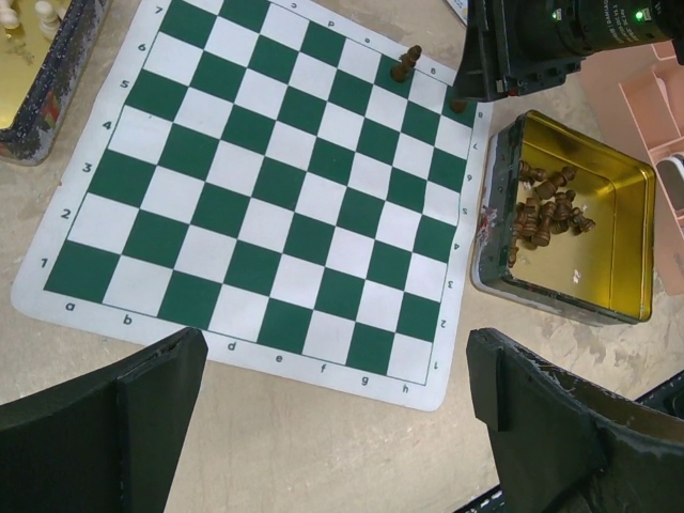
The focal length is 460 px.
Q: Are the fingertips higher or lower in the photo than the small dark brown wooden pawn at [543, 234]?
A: lower
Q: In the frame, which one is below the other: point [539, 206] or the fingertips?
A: the fingertips
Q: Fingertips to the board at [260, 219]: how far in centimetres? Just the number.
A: 24.2
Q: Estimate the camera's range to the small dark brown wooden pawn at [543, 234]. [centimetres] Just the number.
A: 45.0
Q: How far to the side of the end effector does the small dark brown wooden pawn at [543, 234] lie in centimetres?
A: right by 18.2
